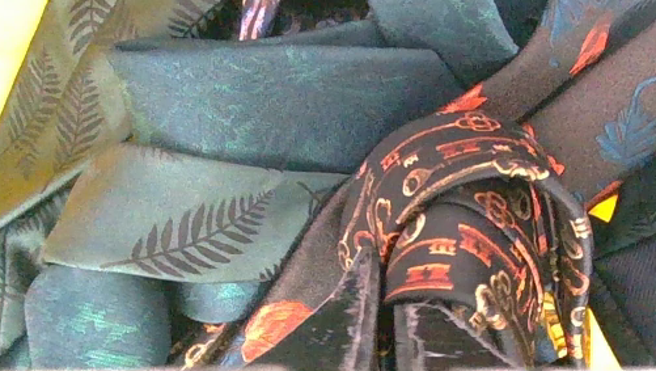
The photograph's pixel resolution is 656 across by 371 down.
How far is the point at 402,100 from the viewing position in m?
0.149

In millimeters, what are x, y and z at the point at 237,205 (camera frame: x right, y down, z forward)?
(-23, 5, 148)

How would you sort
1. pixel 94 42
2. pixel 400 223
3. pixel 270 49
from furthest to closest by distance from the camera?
pixel 94 42
pixel 270 49
pixel 400 223

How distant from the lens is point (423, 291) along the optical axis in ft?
0.339

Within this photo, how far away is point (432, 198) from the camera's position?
118 millimetres

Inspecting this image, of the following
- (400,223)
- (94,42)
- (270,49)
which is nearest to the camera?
(400,223)

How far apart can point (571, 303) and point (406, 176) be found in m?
0.052

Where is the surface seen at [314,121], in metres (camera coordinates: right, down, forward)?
(-0.003, -0.017, 0.149)

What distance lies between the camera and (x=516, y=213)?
12.3cm

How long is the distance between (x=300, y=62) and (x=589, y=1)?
7.6 centimetres

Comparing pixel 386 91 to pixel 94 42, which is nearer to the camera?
pixel 386 91

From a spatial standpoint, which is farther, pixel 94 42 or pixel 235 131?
pixel 94 42

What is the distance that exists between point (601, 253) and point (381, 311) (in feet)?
0.332

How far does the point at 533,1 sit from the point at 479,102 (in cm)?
3.5

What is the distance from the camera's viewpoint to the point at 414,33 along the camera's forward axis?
0.144m

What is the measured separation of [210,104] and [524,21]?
0.286ft

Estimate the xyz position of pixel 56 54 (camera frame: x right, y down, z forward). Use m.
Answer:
(-0.083, -0.041, 0.186)

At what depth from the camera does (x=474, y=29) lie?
0.448ft

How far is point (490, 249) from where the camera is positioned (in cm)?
11.2

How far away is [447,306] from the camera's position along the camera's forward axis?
0.331 feet

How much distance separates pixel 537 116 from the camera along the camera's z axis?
0.527 ft

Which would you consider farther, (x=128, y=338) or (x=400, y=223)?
(x=128, y=338)

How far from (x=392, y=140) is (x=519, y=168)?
33 mm
